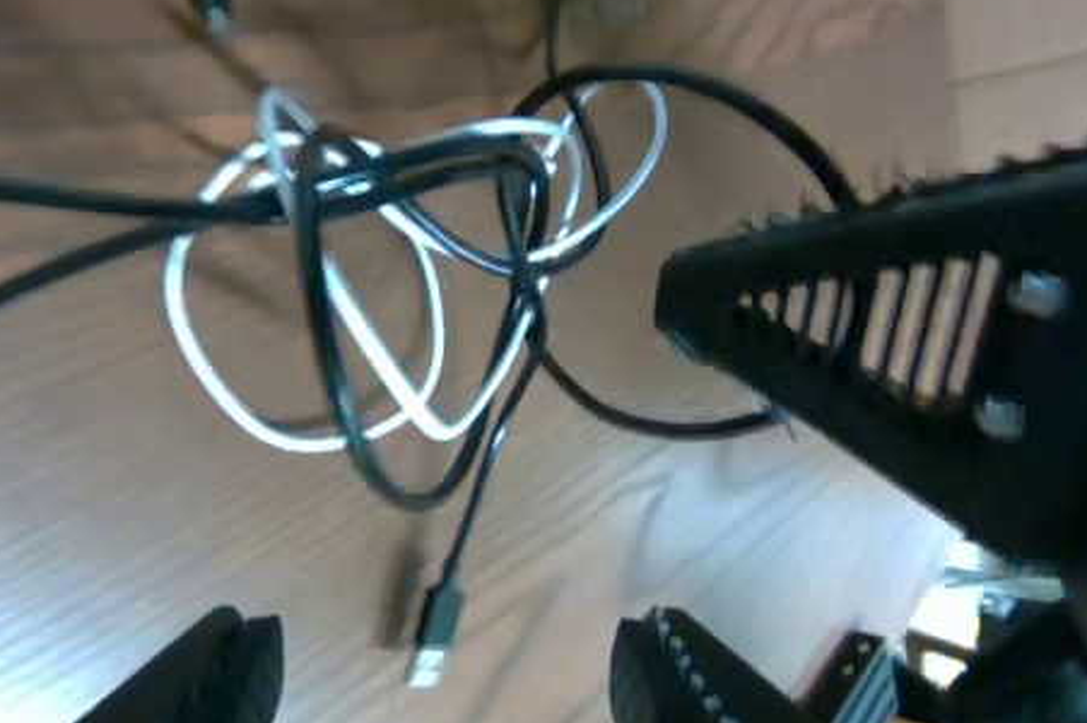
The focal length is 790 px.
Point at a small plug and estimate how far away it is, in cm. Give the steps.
Position in the image: (447, 601)
Opposite edges: (420, 686), (450, 582)
Span in the image = sqrt((450 - 420)**2 + (686 - 582)**2) = 108 px
Real span ~ 4.0 cm
Distance from the camera = focal length * real span / span in the image = 790 * 4.0 / 108 = 29.3 cm
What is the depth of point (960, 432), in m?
0.13
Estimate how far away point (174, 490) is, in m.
0.22
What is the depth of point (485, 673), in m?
0.31
